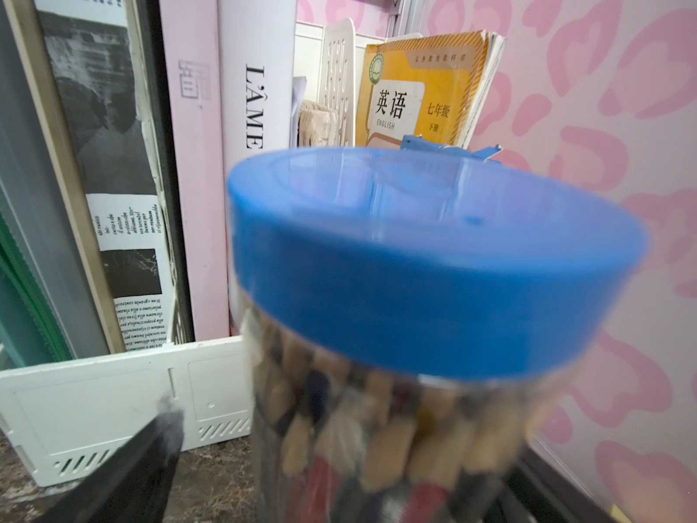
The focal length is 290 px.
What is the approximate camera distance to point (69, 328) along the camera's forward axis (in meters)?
0.147

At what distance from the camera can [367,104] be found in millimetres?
364

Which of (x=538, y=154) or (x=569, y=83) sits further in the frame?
(x=538, y=154)

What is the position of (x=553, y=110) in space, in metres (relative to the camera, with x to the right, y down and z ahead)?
(0.191, -0.133, 0.299)

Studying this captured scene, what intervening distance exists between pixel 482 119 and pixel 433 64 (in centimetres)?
12.6

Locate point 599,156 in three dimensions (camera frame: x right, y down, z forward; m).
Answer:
(0.210, -0.083, 0.271)

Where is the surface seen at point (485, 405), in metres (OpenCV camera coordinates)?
(0.038, 0.038, 0.087)

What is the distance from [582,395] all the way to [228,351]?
0.314 meters

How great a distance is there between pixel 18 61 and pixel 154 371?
0.496 feet

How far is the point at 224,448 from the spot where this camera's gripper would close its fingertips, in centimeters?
15.2

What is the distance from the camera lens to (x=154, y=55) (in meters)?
0.108

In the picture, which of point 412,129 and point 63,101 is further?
point 412,129

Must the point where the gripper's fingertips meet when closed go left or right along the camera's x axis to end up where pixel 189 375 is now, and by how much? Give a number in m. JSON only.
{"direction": "left", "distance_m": 0.086}

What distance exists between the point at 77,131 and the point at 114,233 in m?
0.055

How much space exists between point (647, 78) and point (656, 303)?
0.516 ft

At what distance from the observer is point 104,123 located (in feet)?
0.466

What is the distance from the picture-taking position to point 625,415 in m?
0.264

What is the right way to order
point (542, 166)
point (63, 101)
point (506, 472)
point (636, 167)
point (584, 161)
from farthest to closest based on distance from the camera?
point (542, 166) → point (584, 161) → point (636, 167) → point (63, 101) → point (506, 472)

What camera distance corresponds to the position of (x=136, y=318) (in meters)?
0.196

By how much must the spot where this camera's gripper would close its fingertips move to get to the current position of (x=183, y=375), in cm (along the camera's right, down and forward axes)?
(-8.9, 1.2, 6.9)

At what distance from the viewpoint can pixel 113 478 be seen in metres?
0.063

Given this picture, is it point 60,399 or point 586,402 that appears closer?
point 60,399

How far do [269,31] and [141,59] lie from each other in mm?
68

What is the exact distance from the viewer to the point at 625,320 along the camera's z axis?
0.856 feet

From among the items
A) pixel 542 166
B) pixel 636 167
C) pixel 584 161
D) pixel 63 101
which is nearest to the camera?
pixel 63 101

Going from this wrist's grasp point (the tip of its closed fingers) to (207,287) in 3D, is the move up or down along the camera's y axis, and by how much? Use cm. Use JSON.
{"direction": "up", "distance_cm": 3.7}

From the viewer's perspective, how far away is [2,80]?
108 mm
